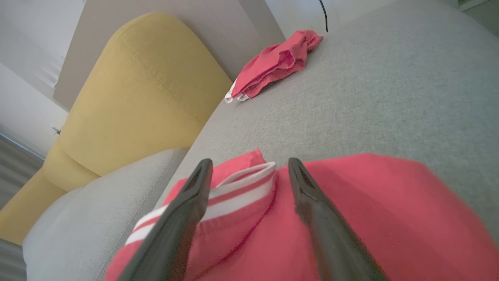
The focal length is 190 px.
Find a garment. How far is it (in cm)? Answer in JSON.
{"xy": [281, 59], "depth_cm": 29.3}
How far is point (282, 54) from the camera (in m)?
0.289
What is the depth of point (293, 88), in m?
0.284
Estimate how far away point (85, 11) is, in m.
0.718
